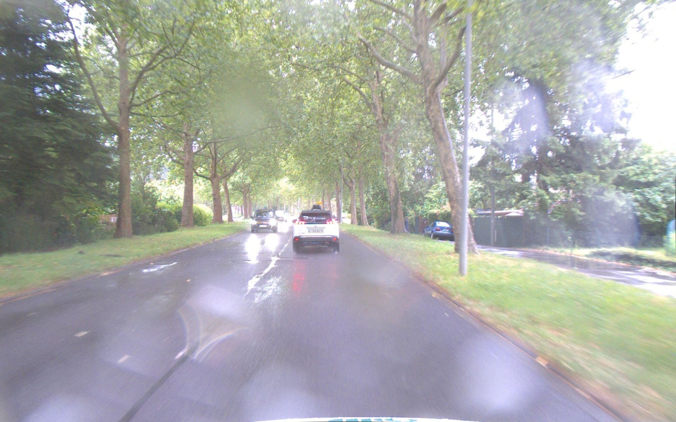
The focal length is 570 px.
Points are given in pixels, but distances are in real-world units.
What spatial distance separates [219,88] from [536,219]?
1849 centimetres

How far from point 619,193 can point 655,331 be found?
24699 mm

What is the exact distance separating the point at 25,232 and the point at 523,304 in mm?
25986

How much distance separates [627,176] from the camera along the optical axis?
98.1 ft

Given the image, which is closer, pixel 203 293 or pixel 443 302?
pixel 443 302

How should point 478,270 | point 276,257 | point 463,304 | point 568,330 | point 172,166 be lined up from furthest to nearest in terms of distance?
1. point 172,166
2. point 276,257
3. point 478,270
4. point 463,304
5. point 568,330

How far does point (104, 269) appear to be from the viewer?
45.9 feet

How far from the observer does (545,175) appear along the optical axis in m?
32.7

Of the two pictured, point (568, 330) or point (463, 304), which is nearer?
point (568, 330)

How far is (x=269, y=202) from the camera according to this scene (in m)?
20.6

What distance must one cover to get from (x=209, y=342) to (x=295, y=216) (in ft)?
45.8

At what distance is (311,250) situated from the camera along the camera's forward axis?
2054cm

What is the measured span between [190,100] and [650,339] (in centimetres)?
2560

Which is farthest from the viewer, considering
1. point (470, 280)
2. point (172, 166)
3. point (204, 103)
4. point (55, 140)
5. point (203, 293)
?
point (172, 166)

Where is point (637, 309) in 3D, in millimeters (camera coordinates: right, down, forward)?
(4469, 1474, 8643)

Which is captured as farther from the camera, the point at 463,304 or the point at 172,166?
the point at 172,166

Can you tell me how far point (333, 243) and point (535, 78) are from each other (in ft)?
32.7

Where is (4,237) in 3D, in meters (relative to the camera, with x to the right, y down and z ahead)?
(-14.94, 1.24, 25.05)

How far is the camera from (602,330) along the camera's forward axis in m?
6.82

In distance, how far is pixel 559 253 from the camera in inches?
1000

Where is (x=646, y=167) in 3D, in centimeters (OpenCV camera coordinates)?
(1562, -199, 2935)

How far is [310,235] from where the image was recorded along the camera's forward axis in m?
20.5

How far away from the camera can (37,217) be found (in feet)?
98.1
